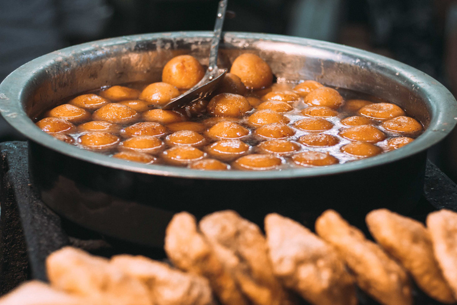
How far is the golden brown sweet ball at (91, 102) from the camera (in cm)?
137.5
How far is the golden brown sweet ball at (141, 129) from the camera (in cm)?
130.9
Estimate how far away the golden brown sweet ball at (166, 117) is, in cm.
134.7
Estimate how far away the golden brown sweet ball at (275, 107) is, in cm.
138.2
